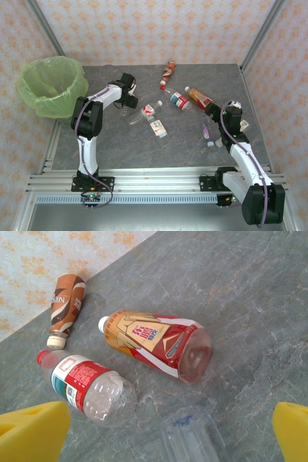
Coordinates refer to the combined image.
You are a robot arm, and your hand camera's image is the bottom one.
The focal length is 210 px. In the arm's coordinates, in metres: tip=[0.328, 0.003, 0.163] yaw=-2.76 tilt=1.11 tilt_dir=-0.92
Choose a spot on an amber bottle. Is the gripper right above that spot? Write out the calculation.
Amber bottle: pixel (158, 343)
Where the gripper would land: (241, 442)
Error right in the picture ≈ -0.059 m
Error up in the picture ≈ 0.097 m
Picture right, in the arm's axes = (cos(yaw), sin(yaw)) = (cos(-2.76), sin(-2.76)) = (-0.928, -0.372)
Picture up, in the arm's axes = (-sin(yaw), cos(yaw)) = (0.372, -0.928)
Move = error right × picture right + error up × picture up = -0.059 × (-0.928, -0.372) + 0.097 × (0.372, -0.928) = (0.091, -0.068) m
Goal = tip + move = (0.328, 0.003) + (0.091, -0.068) = (0.419, -0.065) m
Length of the move = √(0.091² + (-0.068)²) = 0.114 m
Lined up (within 0.02 m)? 0.114 ≥ 0.02, so no
